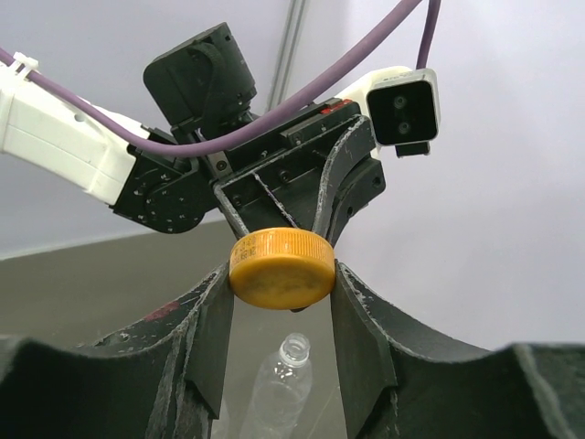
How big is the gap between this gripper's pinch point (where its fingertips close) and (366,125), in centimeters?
11.2

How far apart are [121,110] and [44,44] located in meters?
0.158

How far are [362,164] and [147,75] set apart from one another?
157mm

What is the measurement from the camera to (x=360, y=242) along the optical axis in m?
0.811

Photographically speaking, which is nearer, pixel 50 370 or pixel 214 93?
pixel 50 370

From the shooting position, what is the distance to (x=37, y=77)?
0.822 feet

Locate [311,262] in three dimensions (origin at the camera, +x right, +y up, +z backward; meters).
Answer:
(0.006, -0.013, -0.121)

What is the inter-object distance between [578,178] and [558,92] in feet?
0.414

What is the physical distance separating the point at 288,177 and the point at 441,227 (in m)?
0.538

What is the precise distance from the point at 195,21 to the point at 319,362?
0.695 metres

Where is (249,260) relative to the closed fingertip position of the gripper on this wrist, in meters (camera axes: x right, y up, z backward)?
(-0.011, 0.008, 0.028)

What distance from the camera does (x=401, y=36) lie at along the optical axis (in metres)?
0.668

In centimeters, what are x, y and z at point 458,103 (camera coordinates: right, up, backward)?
(28.5, 20.4, -61.1)

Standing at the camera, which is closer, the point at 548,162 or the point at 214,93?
the point at 214,93

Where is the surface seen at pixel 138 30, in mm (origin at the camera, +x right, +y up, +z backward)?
(-283, 353, -652)

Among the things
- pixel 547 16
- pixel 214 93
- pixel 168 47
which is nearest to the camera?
pixel 214 93

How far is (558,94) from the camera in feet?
1.665

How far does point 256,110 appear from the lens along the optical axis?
0.911 meters

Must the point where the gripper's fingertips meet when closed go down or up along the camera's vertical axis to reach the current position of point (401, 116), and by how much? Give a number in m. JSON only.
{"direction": "up", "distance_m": 0.091}

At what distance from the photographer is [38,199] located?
69.9cm

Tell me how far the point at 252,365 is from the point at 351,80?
60.0cm

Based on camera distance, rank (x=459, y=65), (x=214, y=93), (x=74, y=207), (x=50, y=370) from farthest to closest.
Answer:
1. (x=74, y=207)
2. (x=459, y=65)
3. (x=214, y=93)
4. (x=50, y=370)

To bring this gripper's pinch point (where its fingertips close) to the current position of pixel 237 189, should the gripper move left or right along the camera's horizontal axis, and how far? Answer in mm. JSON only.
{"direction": "left", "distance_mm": 27}

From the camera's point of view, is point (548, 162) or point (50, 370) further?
point (548, 162)

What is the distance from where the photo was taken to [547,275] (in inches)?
21.69

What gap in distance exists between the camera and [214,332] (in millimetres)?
105

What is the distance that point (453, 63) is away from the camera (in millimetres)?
607
